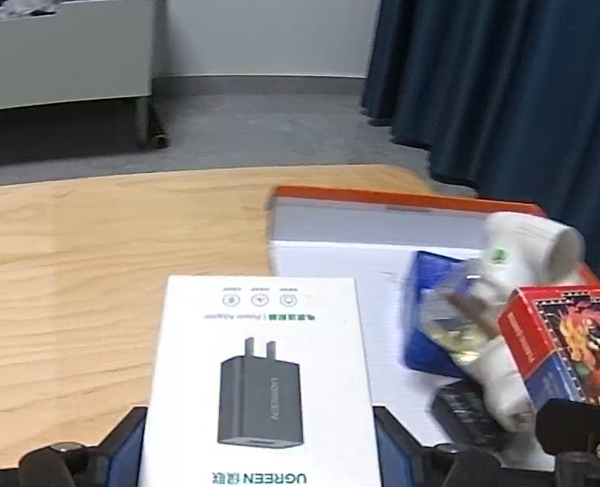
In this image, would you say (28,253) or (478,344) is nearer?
(478,344)

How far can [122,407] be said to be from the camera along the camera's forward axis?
0.960 ft

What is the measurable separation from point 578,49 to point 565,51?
0.03 metres

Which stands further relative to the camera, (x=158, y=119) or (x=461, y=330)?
(x=158, y=119)

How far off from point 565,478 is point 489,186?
4.362 ft

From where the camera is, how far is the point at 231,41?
1.69 metres

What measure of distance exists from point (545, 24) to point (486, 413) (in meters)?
1.07

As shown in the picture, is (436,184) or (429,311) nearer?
(429,311)

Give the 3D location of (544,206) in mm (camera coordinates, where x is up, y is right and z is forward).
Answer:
(95, 577, 1261)

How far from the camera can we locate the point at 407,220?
452mm

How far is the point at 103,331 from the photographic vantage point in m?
0.34

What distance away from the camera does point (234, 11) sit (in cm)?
163.6

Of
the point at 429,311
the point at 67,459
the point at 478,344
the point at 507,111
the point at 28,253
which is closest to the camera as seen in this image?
the point at 67,459

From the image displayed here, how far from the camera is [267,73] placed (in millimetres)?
1791

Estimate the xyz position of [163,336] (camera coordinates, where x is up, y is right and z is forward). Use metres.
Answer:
(-0.025, -0.037, 0.150)

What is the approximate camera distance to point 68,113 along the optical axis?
1524 mm

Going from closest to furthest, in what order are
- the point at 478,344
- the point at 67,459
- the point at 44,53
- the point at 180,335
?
the point at 67,459 < the point at 180,335 < the point at 478,344 < the point at 44,53

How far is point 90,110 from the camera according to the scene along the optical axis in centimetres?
155.5

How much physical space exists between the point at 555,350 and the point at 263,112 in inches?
63.50

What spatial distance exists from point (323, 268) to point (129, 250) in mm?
145

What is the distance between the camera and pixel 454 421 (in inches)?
11.68

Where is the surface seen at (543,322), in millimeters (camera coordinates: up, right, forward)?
(-26, 84, 181)

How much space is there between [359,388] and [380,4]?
168.5cm
